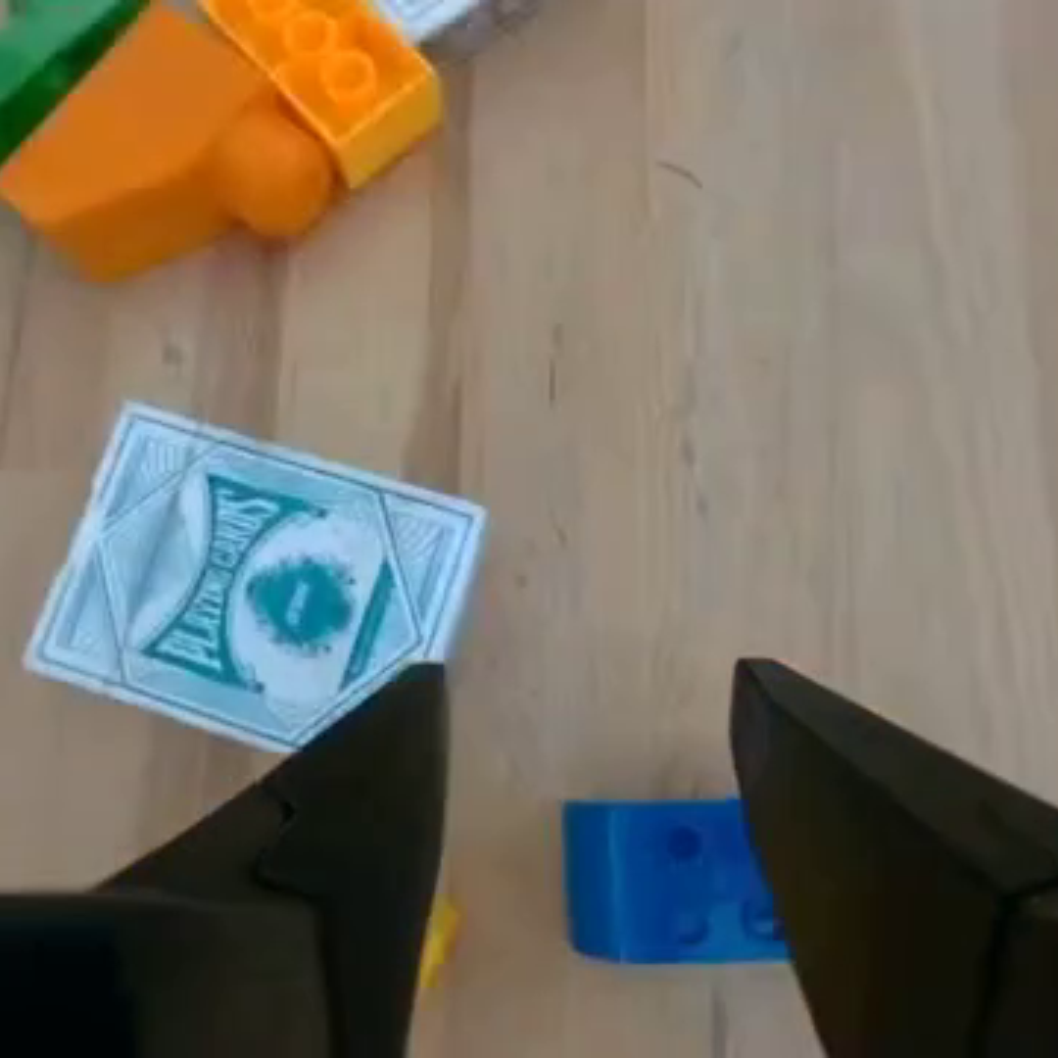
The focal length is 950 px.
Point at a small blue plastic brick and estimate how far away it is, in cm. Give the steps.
Location: (668, 880)
Edges: (675, 800), (675, 962)
Size in the image = 962 - 800 = 162 px
Real size ≈ 3.1 cm
Distance = focal length × real size / size in the image = 950 × 3.1 / 162 = 18.2 cm
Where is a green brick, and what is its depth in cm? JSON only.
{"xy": [27, 77], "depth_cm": 22.6}
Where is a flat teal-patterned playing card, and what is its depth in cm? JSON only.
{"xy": [257, 589], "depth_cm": 20.9}
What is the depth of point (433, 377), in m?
0.24
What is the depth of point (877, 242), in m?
0.23
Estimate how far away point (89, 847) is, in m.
0.22
